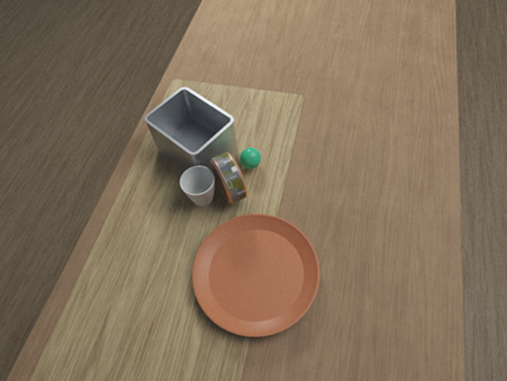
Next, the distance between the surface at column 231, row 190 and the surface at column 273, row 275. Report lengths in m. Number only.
0.149
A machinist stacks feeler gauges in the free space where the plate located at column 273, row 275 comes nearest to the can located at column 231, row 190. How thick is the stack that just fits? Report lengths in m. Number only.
0.023
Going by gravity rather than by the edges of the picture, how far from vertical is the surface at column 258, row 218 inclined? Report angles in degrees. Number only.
57
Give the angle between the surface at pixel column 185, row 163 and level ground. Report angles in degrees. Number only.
90
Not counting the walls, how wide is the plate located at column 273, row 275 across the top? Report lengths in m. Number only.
0.192
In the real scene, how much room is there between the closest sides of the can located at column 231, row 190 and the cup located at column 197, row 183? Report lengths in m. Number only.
0.005
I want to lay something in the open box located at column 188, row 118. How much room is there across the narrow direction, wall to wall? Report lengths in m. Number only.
0.095
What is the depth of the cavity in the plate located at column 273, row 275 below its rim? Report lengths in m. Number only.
0.013
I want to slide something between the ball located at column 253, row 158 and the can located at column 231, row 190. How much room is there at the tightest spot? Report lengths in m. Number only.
0.020
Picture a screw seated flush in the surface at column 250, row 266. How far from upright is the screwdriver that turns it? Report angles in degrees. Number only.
0
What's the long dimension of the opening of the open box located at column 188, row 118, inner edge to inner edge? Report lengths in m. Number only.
0.125
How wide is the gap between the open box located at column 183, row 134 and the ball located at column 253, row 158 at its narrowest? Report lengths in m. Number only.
0.018
